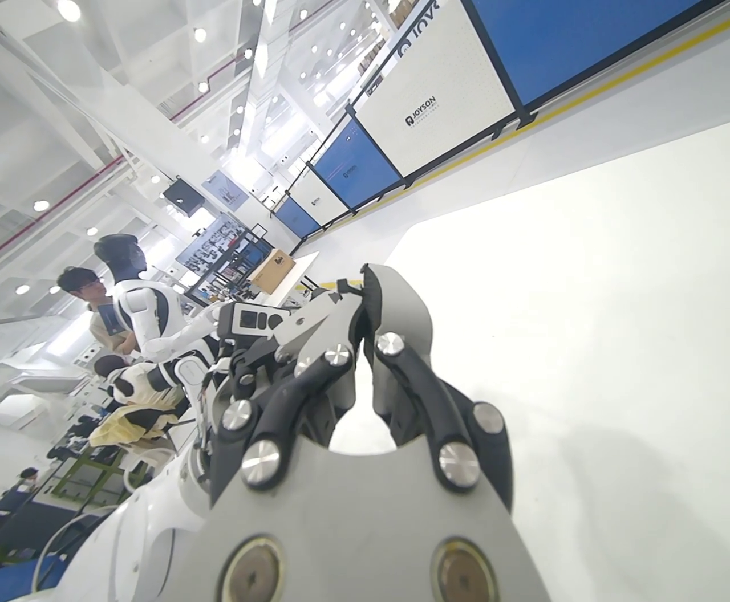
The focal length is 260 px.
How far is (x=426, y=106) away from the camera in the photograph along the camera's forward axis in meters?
2.343

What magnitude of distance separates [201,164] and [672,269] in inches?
179.72

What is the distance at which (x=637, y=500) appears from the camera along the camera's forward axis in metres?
0.170

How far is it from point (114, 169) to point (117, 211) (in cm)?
84.7

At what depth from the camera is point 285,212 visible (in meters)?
4.865

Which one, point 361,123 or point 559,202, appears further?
point 361,123

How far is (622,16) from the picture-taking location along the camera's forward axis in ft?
4.760

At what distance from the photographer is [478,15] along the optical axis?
5.608 ft

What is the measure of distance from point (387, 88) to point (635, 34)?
5.692ft

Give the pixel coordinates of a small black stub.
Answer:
(344, 284)

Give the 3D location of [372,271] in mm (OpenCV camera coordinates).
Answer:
(-4, -5, 117)

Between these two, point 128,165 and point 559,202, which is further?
point 128,165

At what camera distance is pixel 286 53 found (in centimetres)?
429.9

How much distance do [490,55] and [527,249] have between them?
2.262 metres

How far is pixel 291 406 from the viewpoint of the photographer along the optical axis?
0.072 m

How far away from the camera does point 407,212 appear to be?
2701 mm

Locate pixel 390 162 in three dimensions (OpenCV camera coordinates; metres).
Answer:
(0.098, -1.437, 3.045)

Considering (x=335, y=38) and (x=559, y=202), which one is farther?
(x=335, y=38)
